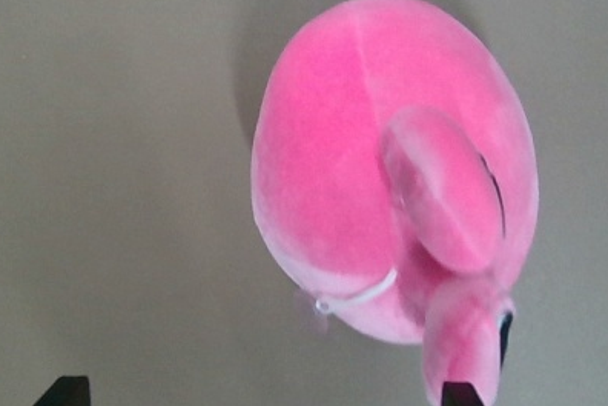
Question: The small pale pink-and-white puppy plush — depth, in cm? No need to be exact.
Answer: 22

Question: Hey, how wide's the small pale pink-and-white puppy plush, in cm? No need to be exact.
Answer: 14

